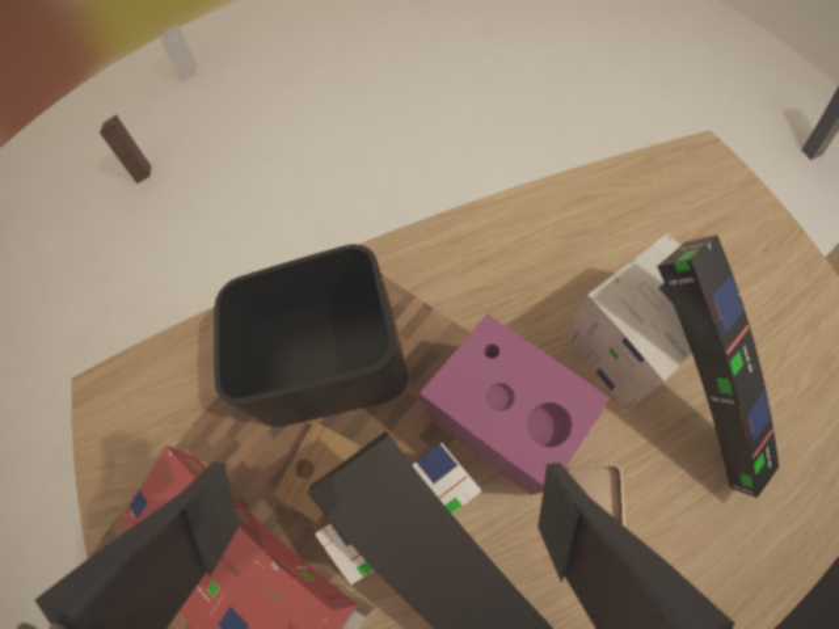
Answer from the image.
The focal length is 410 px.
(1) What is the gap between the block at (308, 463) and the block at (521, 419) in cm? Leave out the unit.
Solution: 6
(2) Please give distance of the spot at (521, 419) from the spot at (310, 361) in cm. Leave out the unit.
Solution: 22
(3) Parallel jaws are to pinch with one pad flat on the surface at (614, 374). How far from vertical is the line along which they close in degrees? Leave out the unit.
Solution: 90
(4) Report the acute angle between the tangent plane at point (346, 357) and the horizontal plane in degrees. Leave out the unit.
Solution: 0
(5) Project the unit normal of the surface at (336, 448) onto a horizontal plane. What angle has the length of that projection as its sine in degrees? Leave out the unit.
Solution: 0
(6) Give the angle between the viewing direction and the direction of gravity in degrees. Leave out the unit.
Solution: 28
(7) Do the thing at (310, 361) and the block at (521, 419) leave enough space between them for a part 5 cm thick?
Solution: No
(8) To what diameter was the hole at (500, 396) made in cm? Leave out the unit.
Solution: 2
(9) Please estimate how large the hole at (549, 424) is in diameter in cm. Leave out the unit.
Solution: 3
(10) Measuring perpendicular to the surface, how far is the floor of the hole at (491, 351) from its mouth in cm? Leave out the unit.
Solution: 2
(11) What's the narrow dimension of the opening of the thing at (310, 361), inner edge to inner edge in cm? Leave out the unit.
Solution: 12
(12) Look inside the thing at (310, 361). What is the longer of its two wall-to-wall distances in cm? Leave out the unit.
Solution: 15
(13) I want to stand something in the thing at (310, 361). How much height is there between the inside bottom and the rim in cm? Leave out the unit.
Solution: 8
